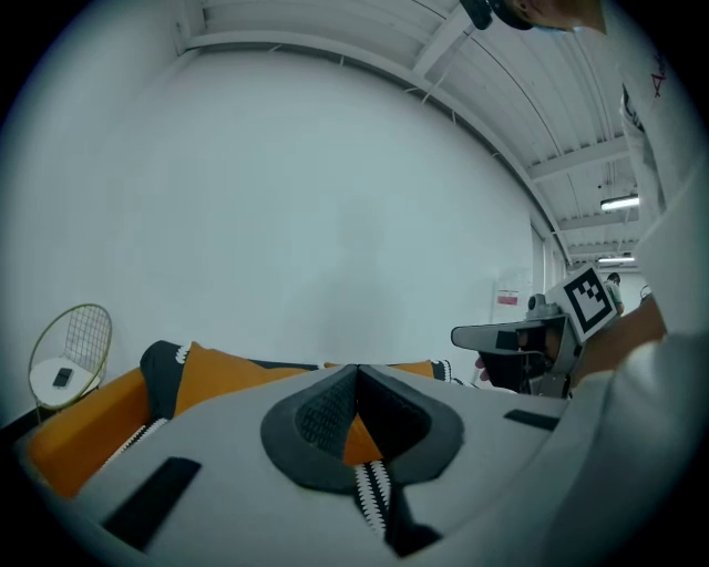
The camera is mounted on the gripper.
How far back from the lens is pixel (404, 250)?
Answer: Approximately 854mm
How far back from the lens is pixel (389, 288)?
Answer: Approximately 817mm
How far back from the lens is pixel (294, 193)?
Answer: Approximately 676mm
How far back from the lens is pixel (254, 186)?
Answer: Approximately 617mm
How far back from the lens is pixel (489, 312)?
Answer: Approximately 1116mm
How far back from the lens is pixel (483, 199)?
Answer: Approximately 1152mm
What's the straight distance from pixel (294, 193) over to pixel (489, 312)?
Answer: Approximately 1555mm
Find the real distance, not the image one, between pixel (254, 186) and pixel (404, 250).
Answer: Approximately 791mm
